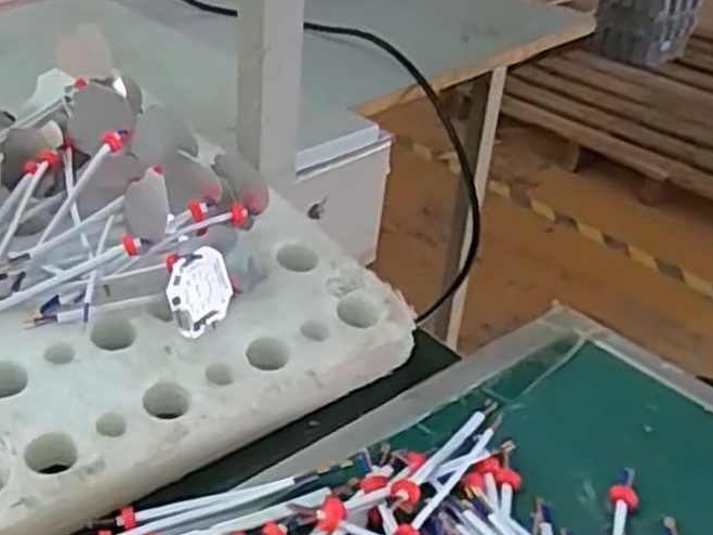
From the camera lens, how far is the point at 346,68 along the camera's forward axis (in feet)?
3.581

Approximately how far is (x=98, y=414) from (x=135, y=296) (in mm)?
87

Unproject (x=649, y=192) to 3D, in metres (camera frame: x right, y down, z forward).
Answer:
(0.725, -0.188, 2.350)

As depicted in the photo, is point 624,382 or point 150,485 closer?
point 150,485

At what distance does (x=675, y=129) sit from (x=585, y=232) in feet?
1.725

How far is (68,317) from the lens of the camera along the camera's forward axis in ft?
1.579

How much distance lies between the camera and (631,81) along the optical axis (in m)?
2.789

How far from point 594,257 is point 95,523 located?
1.885m

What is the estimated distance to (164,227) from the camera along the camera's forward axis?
512 mm

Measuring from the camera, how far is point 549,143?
8.369 feet

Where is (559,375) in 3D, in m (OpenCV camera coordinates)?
(0.123, 0.068, 0.563)

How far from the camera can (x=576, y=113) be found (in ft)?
8.562

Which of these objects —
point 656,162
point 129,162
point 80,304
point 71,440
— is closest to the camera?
point 71,440

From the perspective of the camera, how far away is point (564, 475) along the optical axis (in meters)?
0.489

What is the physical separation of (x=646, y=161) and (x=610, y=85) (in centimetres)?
43.5

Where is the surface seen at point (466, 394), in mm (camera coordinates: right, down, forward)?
(64, 77, 533)

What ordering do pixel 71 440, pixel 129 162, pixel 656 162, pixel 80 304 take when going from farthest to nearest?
1. pixel 656 162
2. pixel 129 162
3. pixel 80 304
4. pixel 71 440

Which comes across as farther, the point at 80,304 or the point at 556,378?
the point at 556,378

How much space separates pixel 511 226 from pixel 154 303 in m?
1.822

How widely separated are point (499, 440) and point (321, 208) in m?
0.349

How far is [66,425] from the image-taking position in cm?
43.0

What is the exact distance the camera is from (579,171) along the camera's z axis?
2470 millimetres
